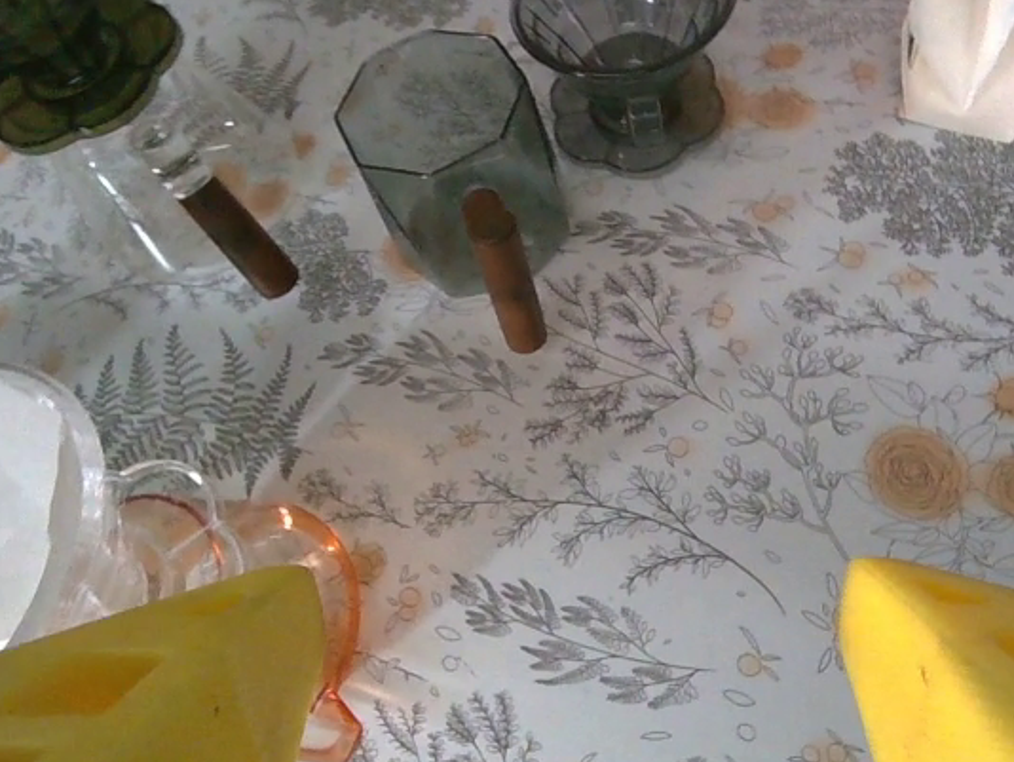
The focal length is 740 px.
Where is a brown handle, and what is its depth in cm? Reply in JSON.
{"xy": [213, 206], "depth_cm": 32.6}
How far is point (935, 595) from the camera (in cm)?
7.9
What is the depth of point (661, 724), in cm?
27.6
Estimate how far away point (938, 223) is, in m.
0.35
